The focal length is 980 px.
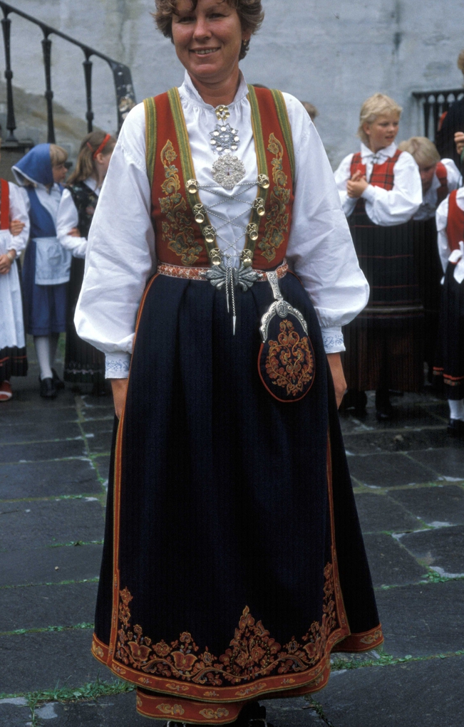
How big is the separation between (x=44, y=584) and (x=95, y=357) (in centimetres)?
321

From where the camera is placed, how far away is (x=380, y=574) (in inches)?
137

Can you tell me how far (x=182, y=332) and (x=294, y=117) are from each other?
0.61 metres

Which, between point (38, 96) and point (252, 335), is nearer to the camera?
point (252, 335)

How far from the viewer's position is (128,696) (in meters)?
2.69

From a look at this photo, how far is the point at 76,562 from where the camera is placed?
3659 mm

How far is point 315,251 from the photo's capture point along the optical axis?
246cm

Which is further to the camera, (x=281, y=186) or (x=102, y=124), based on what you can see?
(x=102, y=124)

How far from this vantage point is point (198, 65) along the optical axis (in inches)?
89.9

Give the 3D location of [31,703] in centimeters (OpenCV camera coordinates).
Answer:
(-54, 92, 265)

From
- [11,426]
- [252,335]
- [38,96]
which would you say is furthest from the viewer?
[38,96]

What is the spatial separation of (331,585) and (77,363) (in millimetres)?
4438

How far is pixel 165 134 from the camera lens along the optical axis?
7.51ft

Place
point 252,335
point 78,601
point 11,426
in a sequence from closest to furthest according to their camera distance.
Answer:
point 252,335 < point 78,601 < point 11,426

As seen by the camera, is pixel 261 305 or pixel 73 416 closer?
pixel 261 305

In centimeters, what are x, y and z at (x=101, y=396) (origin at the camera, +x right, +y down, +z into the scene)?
(-88, 22, 662)

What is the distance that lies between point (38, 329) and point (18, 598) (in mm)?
3499

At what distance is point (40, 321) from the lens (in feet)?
21.8

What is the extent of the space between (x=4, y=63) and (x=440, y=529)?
8.01m

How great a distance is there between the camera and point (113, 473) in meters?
2.38

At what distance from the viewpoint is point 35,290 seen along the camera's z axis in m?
6.69

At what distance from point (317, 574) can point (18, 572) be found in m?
1.61

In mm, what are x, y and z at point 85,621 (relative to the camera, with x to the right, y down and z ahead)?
(-471, 828, 3145)
